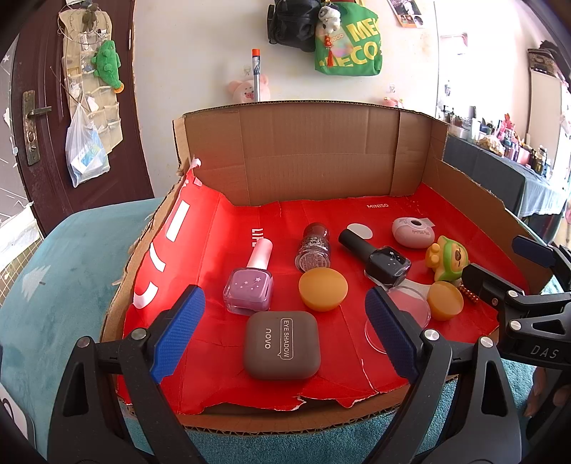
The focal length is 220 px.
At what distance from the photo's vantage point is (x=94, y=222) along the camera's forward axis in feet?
0.945

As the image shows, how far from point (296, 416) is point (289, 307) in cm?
8.6

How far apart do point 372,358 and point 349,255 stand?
0.108 m

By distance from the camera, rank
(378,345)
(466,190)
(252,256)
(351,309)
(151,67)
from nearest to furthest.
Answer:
(378,345) → (351,309) → (252,256) → (466,190) → (151,67)

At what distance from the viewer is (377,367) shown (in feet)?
0.384

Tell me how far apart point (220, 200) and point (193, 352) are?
189 millimetres

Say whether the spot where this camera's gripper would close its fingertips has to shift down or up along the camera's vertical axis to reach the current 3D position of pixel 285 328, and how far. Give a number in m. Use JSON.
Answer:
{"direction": "down", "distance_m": 0.030}

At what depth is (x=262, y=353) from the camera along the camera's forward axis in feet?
0.383

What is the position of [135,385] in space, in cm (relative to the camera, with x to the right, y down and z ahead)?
(-4.4, 4.7, 4.1)

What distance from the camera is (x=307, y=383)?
4.37 inches

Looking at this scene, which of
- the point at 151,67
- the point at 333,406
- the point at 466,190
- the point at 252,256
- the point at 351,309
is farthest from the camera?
the point at 151,67

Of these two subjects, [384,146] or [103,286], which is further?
[384,146]

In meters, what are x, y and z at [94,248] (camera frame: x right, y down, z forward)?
(-0.271, 0.030, 0.228)

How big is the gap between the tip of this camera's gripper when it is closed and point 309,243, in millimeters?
66

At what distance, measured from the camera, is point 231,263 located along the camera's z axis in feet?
0.675

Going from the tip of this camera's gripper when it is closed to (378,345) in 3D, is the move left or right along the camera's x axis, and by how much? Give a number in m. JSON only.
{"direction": "right", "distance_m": 0.068}

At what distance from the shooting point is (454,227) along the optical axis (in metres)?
0.234

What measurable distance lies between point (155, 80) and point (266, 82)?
2.027 feet

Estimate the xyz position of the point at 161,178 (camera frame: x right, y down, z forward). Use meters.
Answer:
(-0.749, -0.299, 1.177)

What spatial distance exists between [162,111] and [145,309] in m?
1.216

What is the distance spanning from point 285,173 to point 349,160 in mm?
89

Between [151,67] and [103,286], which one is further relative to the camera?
[151,67]

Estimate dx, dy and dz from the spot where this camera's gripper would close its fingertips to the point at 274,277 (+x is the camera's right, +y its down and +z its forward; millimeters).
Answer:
(-8, 9, 62)

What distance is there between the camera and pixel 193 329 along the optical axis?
0.092m

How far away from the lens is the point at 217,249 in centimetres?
20.9

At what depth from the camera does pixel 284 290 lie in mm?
180

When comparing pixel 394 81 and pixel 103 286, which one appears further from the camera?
pixel 394 81
